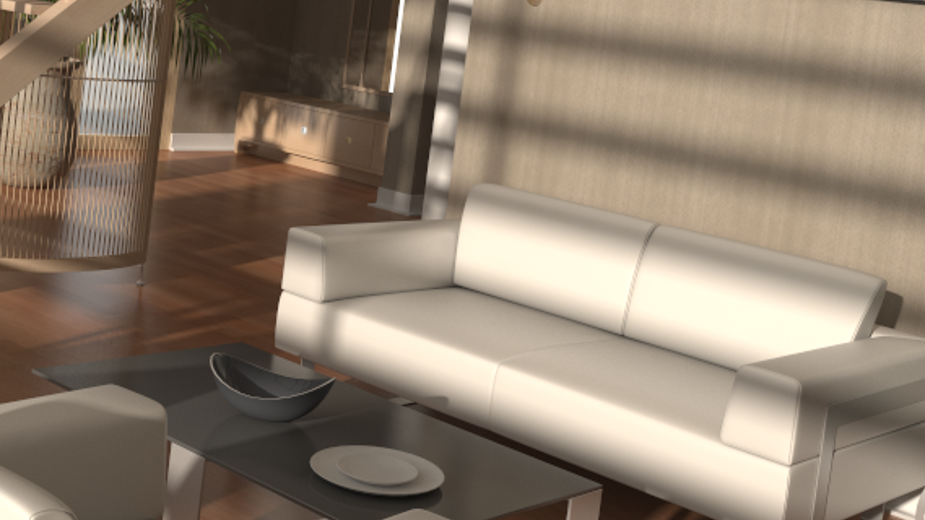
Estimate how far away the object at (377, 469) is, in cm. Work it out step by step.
Endpoints: (336, 464), (418, 469)
Actual size ~ 18.0 cm
Size in pixels = sqrt((418 - 336)**2 + (469 - 464)**2) = 82 px
Focal length ~ 1440 px
Distance from the camera = focal length * actual size / size in pixels = 1440 * 18.0 / 82 = 316.1 cm
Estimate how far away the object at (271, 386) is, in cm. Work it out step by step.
Endpoints: (209, 363), (334, 383)
Actual size ~ 30.5 cm
Size in pixels = sqrt((334 - 209)**2 + (383 - 363)**2) = 127 px
Distance from the camera = focal length * actual size / size in pixels = 1440 * 30.5 / 127 = 345.8 cm
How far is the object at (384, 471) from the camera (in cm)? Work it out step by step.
Endpoints: (309, 462), (444, 478)
Actual size ~ 29.6 cm
Size in pixels = sqrt((444 - 309)**2 + (478 - 462)**2) = 136 px
Distance from the camera = focal length * actual size / size in pixels = 1440 * 29.6 / 136 = 313.4 cm
